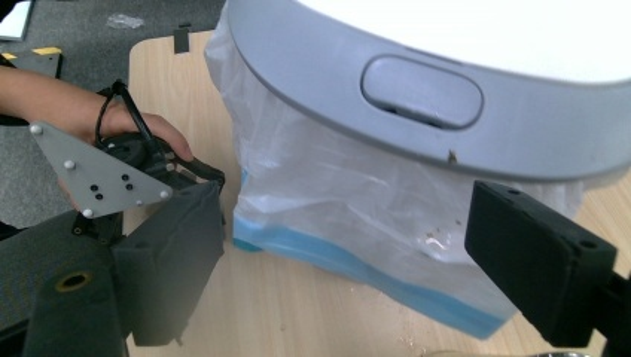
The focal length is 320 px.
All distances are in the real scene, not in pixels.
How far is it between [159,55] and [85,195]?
0.950 ft

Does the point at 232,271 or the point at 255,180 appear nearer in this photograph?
the point at 255,180

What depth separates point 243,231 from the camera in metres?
0.184

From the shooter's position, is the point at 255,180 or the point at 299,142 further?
the point at 255,180

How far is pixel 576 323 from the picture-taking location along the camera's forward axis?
6.7 centimetres

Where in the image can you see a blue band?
(357, 267)

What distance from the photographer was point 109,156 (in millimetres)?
223

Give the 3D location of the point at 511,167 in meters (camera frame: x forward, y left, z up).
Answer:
(0.103, -0.063, 0.003)

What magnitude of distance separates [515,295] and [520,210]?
0.021 m

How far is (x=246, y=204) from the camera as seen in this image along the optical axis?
0.168 meters

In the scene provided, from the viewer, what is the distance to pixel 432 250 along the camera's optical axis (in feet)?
0.434

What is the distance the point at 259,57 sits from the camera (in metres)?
0.120

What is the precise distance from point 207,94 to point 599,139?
40.1cm

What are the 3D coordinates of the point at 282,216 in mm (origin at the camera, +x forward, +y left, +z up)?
(167, 17, -20)

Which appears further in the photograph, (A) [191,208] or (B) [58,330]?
(A) [191,208]

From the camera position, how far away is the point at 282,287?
321mm

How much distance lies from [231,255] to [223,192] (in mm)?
71

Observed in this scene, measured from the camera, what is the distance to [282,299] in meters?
0.316
